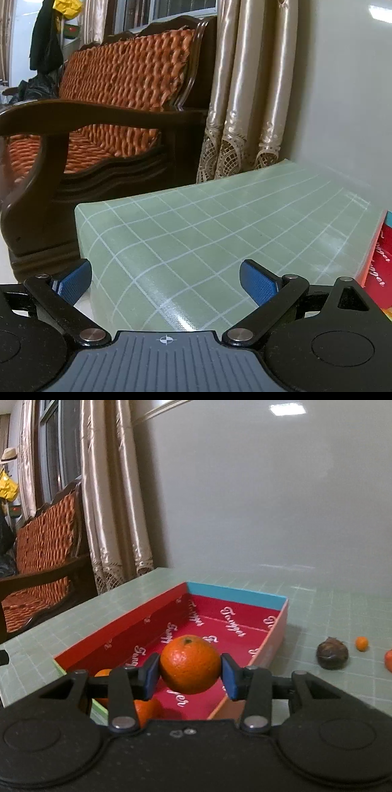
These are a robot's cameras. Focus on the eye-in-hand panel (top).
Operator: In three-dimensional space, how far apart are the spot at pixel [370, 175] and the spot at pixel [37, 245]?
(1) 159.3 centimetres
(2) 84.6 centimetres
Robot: 2
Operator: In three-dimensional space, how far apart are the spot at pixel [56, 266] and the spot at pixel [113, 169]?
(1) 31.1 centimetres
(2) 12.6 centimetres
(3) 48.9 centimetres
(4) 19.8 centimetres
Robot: 1
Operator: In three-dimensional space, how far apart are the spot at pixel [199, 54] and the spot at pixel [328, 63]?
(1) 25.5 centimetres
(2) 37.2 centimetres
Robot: 2
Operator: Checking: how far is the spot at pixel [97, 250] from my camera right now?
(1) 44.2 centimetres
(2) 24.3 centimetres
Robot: 2
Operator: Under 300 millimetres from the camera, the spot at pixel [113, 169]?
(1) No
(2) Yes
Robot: 1
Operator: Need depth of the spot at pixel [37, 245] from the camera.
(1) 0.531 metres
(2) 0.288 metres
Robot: 1
